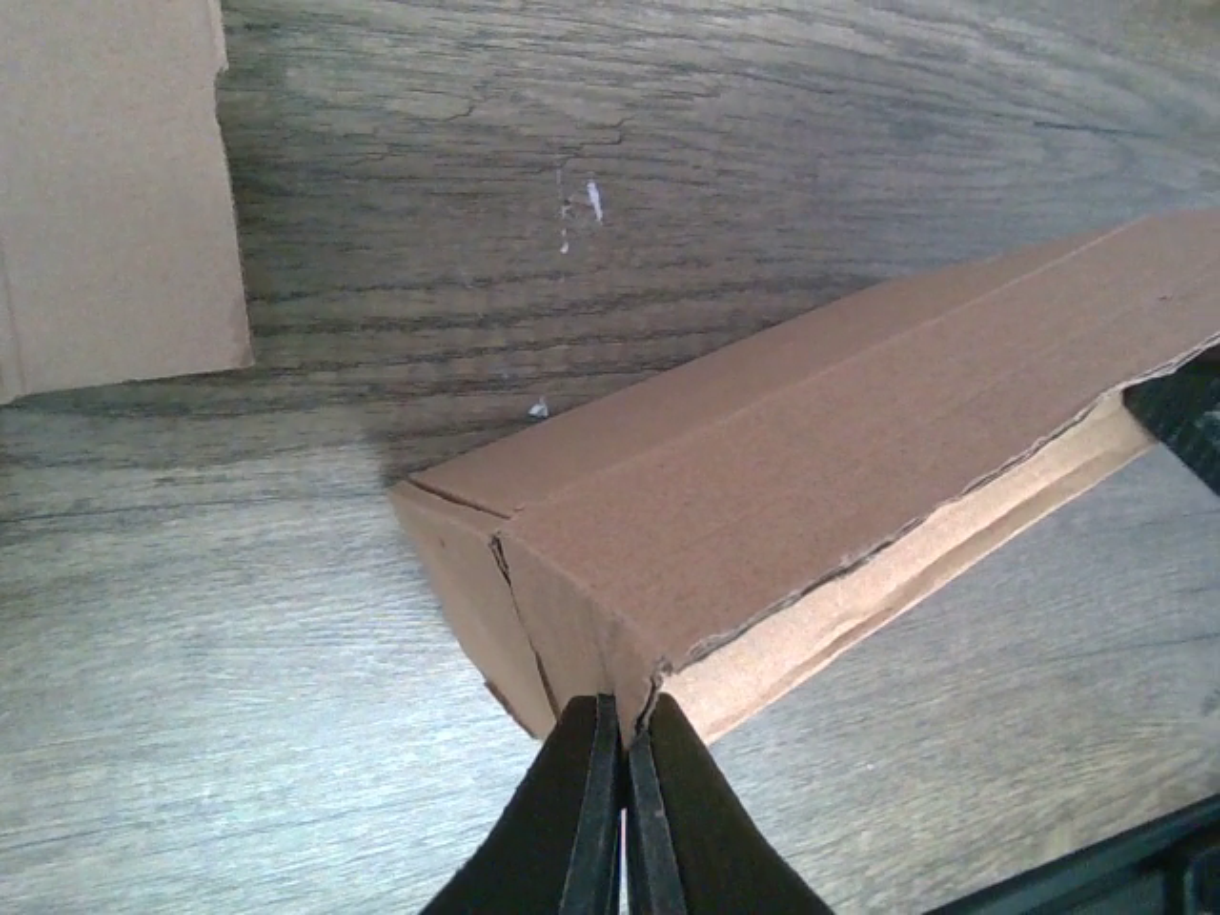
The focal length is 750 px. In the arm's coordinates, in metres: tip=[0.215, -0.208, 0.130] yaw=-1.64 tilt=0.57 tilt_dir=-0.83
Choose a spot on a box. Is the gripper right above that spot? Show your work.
Box: at (710, 528)
Spot straight below the gripper: (536, 659)
Error right in the picture ≈ 0.019 m
Error up in the picture ≈ 0.024 m
Picture right, in the arm's axes = (cos(yaw), sin(yaw)) = (cos(-1.64), sin(-1.64)) = (-0.069, -0.998)
Picture up, in the arm's axes = (-sin(yaw), cos(yaw)) = (0.998, -0.069)
Move = error right × picture right + error up × picture up = 0.019 × (-0.069, -0.998) + 0.024 × (0.998, -0.069) = (0.023, -0.021) m
Goal = tip + move = (0.215, -0.208) + (0.023, -0.021) = (0.238, -0.229) m
Distance to move = √(0.023² + (-0.021)²) = 0.031 m
Lined up (within 0.02 m)? 0.031 ≥ 0.02, so no
